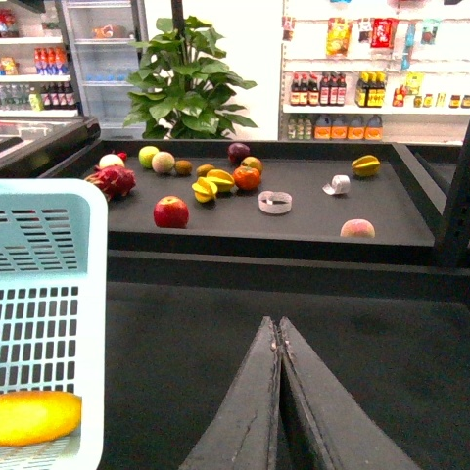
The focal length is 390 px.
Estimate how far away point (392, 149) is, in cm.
135.4
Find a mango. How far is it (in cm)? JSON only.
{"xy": [23, 418], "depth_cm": 40.1}
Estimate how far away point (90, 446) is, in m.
0.304
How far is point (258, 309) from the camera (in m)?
0.750
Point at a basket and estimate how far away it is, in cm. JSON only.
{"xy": [10, 295], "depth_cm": 52.6}
